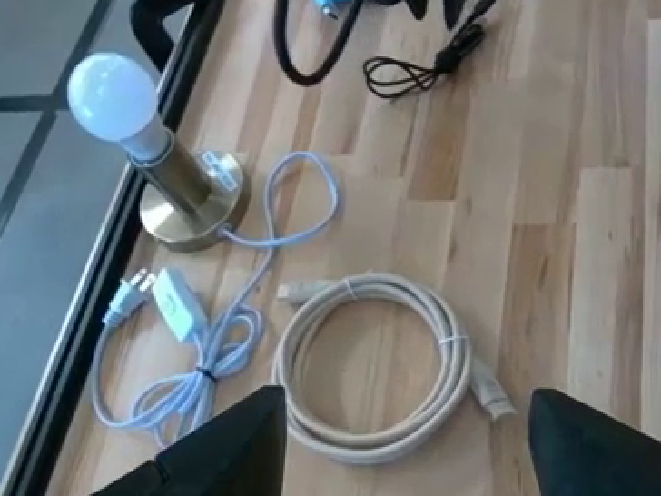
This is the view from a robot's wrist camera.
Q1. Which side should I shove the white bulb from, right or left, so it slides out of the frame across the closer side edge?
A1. right

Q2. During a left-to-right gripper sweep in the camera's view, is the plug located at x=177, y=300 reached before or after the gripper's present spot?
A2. before

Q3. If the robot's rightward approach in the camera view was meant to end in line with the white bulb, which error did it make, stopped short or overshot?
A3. overshot

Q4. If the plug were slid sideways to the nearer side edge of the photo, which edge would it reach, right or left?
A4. left

